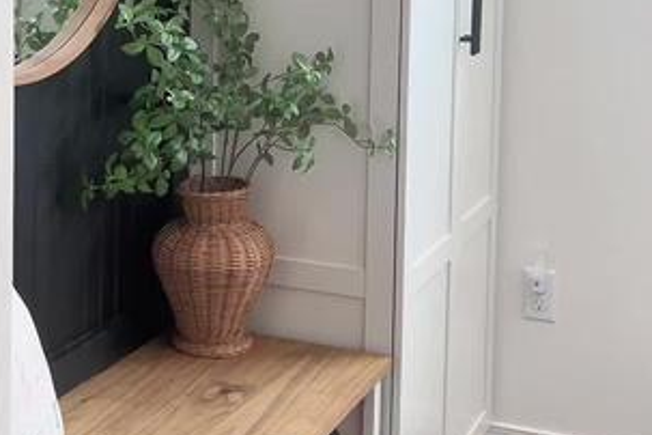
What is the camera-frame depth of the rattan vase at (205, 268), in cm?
218.2
